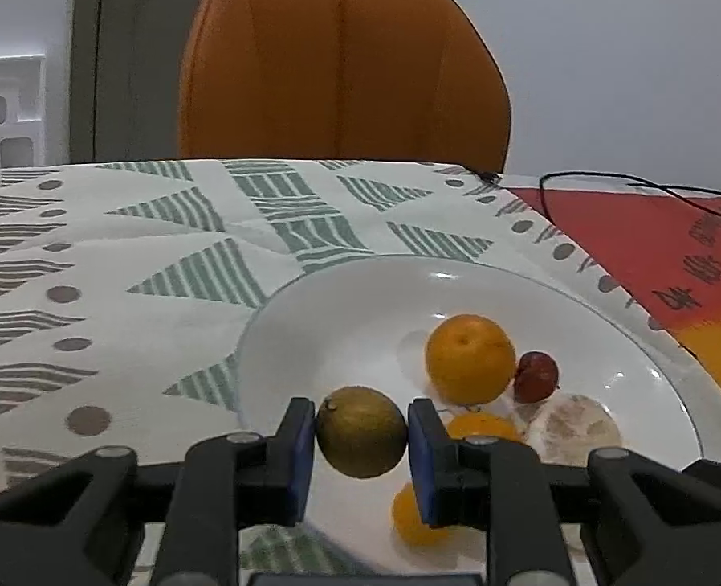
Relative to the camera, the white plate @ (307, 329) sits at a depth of 27.1cm.
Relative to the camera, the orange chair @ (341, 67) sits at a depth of 74.9cm.
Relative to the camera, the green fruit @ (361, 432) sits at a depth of 13.2cm.
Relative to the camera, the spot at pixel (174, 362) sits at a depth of 26.6cm.
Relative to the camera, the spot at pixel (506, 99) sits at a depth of 80.3cm.
